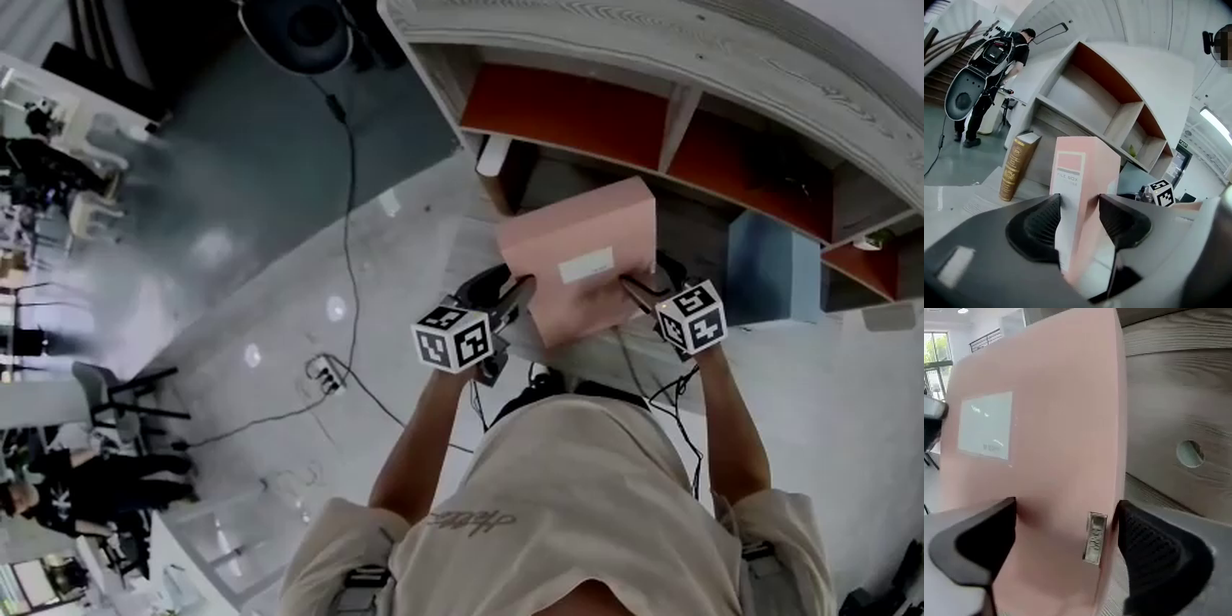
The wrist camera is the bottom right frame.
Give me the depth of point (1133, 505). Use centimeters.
It's 10.6 centimeters away.
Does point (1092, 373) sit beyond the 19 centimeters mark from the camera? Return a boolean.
False
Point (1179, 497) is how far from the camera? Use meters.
Estimated at 0.287 meters.
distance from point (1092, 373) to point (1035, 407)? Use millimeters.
Approximately 49 millimeters.
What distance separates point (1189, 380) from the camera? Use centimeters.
Roughly 18.1 centimeters from the viewpoint.
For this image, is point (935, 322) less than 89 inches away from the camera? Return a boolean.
False
